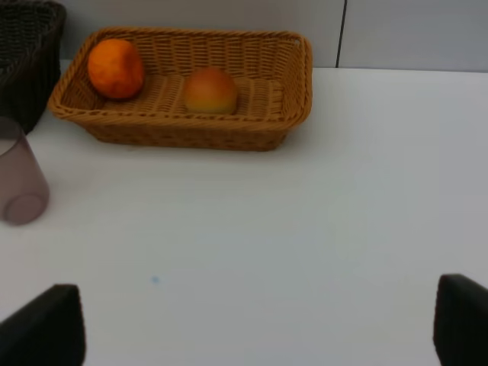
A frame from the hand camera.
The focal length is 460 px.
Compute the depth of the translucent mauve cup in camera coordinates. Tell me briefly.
458 millimetres from the camera.
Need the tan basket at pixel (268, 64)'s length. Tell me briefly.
It's about 293 millimetres long.
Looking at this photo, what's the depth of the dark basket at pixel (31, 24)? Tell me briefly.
The camera is 631 millimetres from the dark basket at pixel (31, 24).
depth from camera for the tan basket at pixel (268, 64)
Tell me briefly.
Roughly 618 millimetres.
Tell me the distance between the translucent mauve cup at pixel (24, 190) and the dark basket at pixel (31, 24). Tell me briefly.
Best guess: 291 millimetres.
